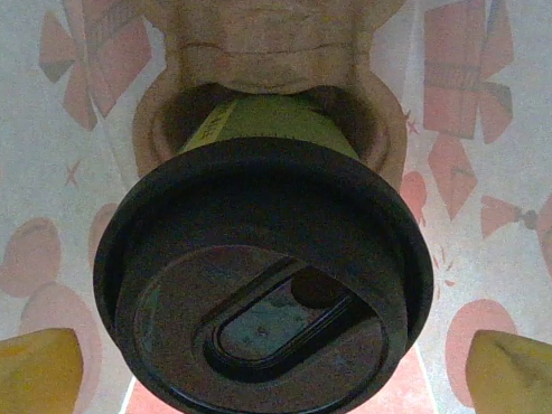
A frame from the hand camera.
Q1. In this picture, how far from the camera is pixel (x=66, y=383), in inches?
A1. 3.5 inches

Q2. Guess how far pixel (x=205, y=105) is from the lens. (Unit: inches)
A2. 6.6 inches

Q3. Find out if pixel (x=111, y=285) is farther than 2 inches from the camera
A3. yes

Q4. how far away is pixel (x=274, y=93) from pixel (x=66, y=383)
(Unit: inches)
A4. 4.3 inches

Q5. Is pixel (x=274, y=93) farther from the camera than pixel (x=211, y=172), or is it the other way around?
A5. pixel (x=274, y=93)

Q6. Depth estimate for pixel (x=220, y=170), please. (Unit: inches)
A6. 3.8 inches

